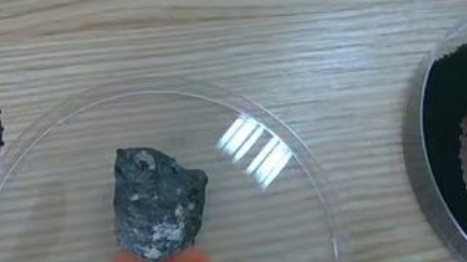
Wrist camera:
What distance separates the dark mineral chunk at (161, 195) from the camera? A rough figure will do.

around 14 cm

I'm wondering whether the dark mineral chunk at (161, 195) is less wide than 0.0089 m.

no

